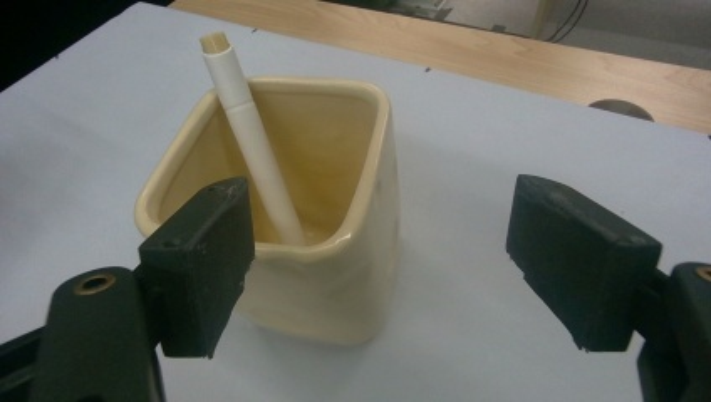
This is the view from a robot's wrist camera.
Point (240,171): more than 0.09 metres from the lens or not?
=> yes
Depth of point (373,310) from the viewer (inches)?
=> approx. 6.4 inches
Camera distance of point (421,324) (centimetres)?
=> approx. 19.7 centimetres
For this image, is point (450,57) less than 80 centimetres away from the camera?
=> yes
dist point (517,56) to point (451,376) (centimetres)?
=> approx. 29.5 centimetres
